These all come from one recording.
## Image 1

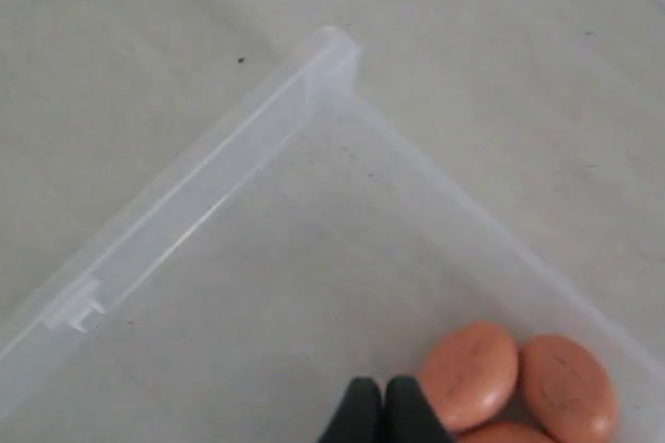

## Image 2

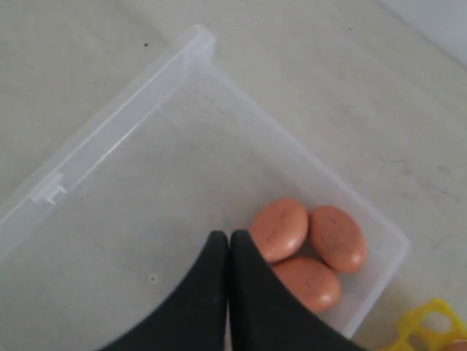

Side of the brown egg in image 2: right.
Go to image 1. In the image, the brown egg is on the right.
